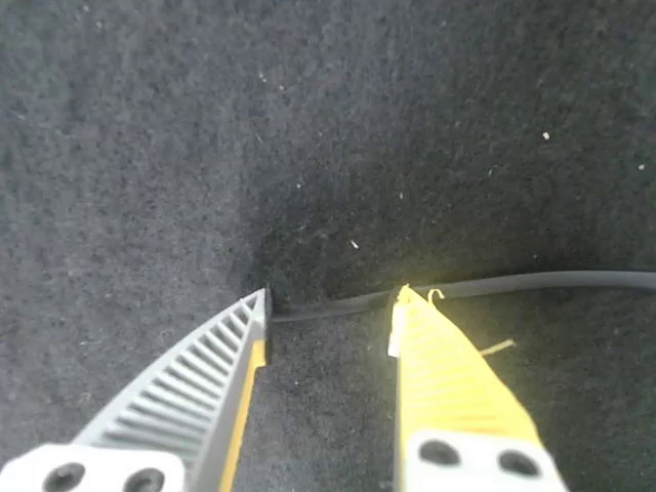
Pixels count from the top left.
<question>Judging from the image, how far is the point at (x=324, y=100) from the point at (x=148, y=124), in inches?</question>
<answer>~1.6 inches</answer>
<question>Is the distance from the camera to the point at (x=324, y=100) smaller than the distance from the camera to the point at (x=368, y=364)?</question>
<answer>yes</answer>
<question>Can you tell how far the point at (x=123, y=426) is from the camera, in inches?</question>
<answer>~3.2 inches</answer>
<question>Depth check: is the point at (x=381, y=380) in front of the point at (x=203, y=417) from the camera's point of view?</question>
<answer>no</answer>
<question>the depth at the point at (x=427, y=198), in inches?</question>
<answer>~4.4 inches</answer>
<question>I need to know: is the point at (x=148, y=124) over 9 inches from the camera?</question>
<answer>no</answer>
<question>Measure the point at (x=381, y=380) to the point at (x=123, y=426), straight line. [inches]</question>
<answer>~2.8 inches</answer>
